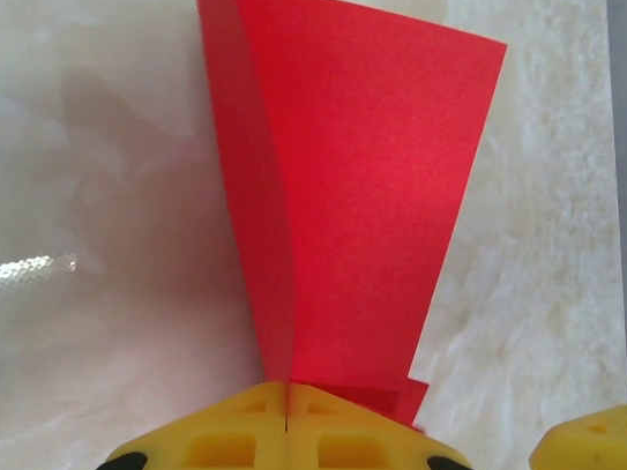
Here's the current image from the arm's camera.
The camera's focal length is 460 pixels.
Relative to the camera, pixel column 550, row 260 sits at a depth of thirty-two centimetres.
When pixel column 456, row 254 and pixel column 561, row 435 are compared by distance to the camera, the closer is pixel column 561, row 435.
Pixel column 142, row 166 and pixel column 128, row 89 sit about two centimetres from each other.
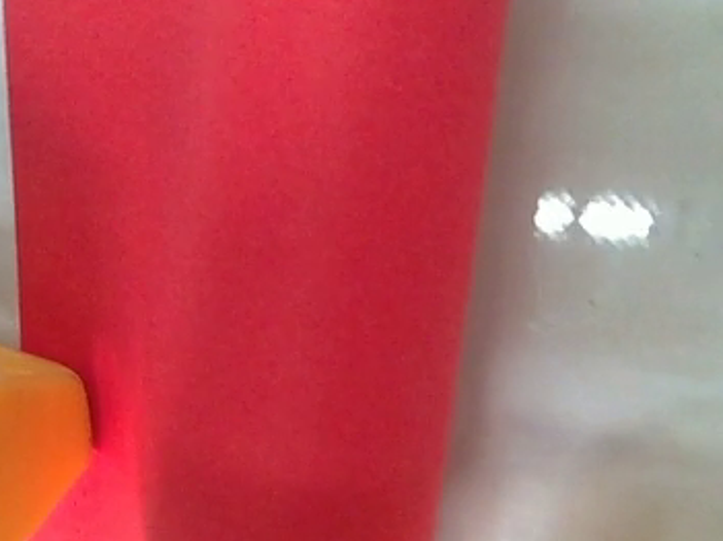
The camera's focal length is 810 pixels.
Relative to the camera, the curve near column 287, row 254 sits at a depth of nine centimetres.
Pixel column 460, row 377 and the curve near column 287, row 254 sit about three centimetres from each other.
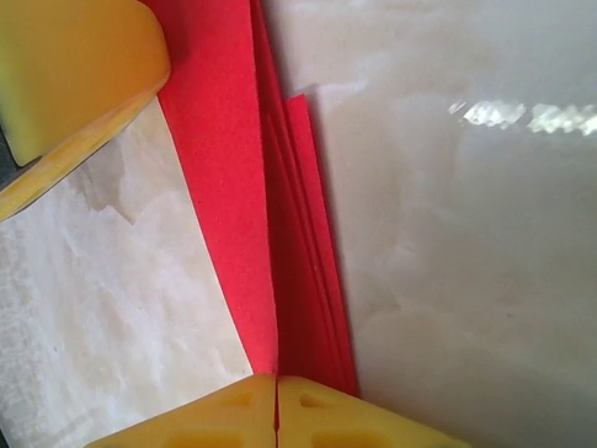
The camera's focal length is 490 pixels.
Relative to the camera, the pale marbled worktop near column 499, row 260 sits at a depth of seven centimetres.
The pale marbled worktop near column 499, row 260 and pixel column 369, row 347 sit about three centimetres from each other.
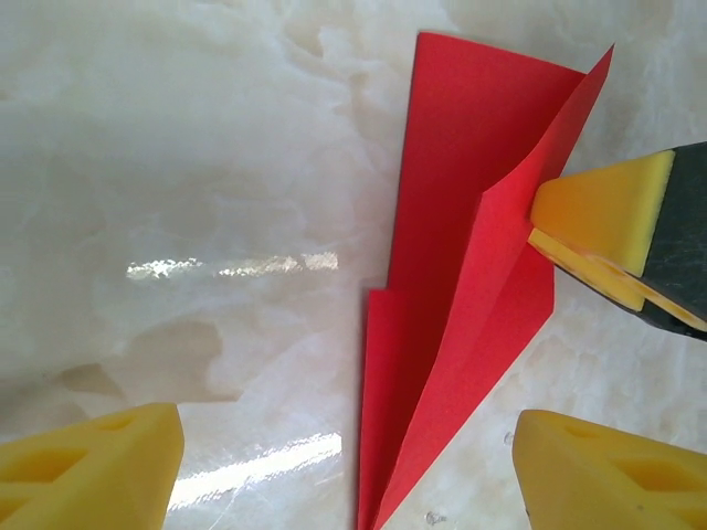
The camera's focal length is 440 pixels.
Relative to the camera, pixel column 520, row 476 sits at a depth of nine centimetres.
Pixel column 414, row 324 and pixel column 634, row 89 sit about twenty-one centimetres from each other.
